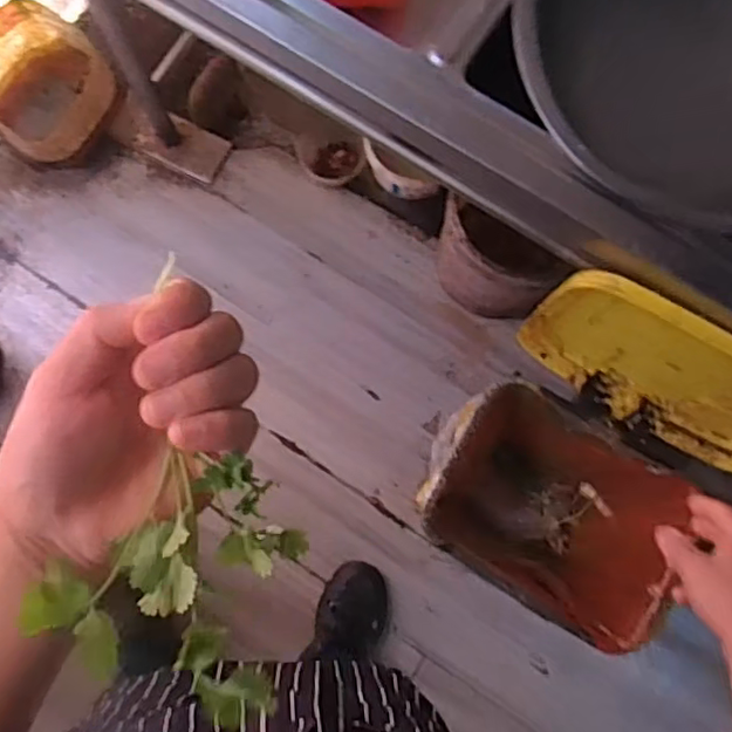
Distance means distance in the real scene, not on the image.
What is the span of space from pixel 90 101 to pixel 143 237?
0.292 m

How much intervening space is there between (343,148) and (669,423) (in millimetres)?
859

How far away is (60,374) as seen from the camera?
29.1 centimetres

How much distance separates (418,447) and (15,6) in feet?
3.997

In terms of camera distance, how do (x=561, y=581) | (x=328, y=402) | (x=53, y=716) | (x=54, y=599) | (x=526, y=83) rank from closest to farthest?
(x=54, y=599), (x=526, y=83), (x=53, y=716), (x=561, y=581), (x=328, y=402)

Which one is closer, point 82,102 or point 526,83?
point 526,83

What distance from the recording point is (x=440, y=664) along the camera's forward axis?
1.407 m

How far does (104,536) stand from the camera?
0.311 meters

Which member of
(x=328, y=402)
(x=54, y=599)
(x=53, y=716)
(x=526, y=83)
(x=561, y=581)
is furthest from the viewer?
(x=328, y=402)

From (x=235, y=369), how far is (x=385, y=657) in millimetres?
1213

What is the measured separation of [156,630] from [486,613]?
68.2cm

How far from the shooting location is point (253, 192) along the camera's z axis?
4.893 feet

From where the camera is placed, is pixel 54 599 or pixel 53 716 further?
pixel 53 716

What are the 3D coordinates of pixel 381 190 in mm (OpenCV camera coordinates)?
(30, -373, 1478)

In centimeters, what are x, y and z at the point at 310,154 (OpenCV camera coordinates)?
(-12.1, -46.0, 150.2)

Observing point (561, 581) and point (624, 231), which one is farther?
point (561, 581)

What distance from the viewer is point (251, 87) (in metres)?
1.501

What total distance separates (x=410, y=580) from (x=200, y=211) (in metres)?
0.883

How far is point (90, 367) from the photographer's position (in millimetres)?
295

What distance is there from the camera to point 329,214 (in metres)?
1.496

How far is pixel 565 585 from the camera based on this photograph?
4.203ft

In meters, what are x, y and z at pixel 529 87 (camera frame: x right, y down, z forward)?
(0.169, -0.291, 0.728)

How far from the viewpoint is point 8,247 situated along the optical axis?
1482 mm
